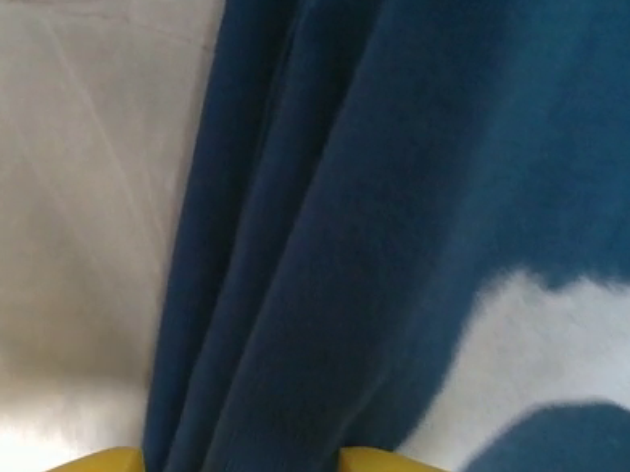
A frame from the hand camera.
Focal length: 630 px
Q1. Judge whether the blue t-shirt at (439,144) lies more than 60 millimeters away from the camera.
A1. Yes

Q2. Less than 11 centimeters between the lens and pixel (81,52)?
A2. Yes

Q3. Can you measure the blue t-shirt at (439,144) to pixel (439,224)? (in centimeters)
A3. 1.1 centimeters

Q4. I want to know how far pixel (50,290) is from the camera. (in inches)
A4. 3.6 inches

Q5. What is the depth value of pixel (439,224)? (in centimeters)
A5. 8.8 centimeters

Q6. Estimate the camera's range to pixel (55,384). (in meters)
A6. 0.098 meters

